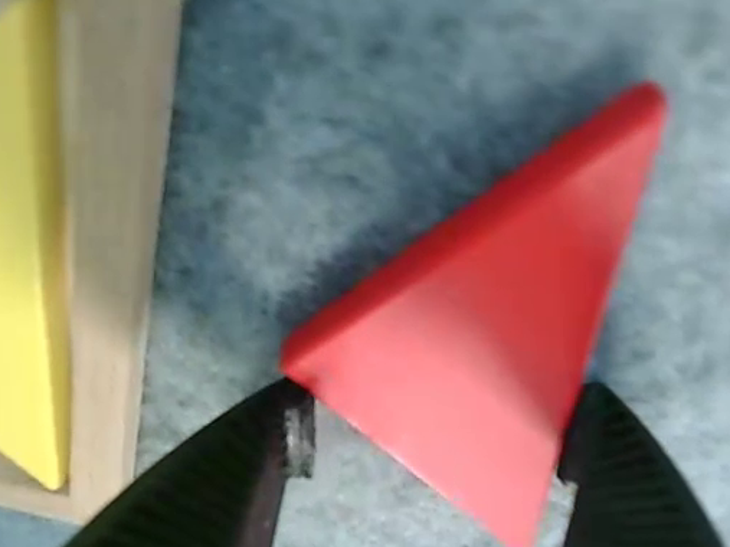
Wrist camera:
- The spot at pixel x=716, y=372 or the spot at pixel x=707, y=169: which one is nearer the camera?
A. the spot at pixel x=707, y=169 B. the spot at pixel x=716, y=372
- A
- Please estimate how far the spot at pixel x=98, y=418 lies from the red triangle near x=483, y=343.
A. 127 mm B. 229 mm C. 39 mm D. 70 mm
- D
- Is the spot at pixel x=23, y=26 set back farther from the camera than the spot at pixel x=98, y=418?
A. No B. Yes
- A
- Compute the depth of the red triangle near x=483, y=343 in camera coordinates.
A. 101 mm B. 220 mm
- A
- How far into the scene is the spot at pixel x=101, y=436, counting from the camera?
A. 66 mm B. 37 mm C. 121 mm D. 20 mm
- C
